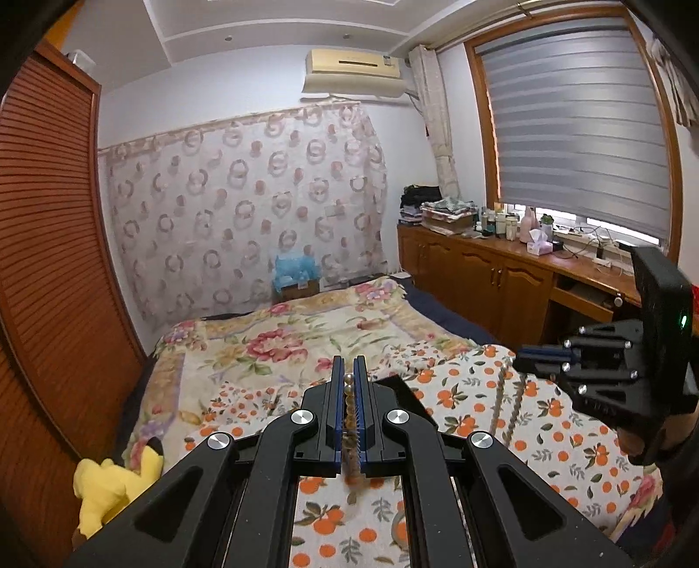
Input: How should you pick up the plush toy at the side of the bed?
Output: Grip its soft body gently.
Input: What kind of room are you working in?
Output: You are in a bedroom with a large bed covered in patterned fabric.
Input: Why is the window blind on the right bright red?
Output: It isn't red; it's grey.
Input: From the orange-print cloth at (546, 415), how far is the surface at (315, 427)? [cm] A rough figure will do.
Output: It comes to 47 centimeters.
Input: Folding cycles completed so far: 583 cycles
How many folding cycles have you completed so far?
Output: 583 cycles
